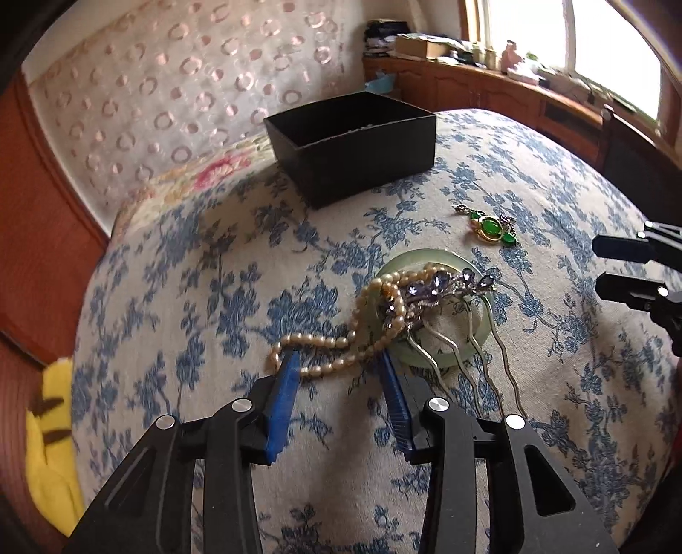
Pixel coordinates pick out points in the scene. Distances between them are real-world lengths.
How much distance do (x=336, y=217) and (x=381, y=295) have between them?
89 mm

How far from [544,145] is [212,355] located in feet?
1.493

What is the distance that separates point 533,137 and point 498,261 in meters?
0.305

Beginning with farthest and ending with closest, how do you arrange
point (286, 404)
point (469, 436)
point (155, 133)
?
1. point (155, 133)
2. point (286, 404)
3. point (469, 436)

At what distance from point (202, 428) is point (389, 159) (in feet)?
0.708

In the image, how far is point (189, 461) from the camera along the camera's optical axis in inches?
2.30

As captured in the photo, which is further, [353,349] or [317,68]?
[317,68]

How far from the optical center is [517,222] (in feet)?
0.553

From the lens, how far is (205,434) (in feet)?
0.213

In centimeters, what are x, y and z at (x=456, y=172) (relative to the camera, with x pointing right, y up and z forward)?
(11.1, 11.2, 21.5)

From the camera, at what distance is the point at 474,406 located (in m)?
0.106

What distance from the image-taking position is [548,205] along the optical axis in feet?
0.573

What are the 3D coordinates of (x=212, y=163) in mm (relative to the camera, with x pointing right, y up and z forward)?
(-591, 582, 1006)

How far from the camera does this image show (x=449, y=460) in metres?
0.052

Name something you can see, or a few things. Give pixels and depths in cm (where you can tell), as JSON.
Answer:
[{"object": "pearl necklace", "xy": [341, 341]}, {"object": "black box", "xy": [354, 145], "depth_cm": 17.3}, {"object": "pale green bangle", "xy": [443, 307]}]

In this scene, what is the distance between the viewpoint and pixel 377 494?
9.0 centimetres

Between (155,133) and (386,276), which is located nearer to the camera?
(386,276)

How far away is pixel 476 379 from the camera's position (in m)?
0.113
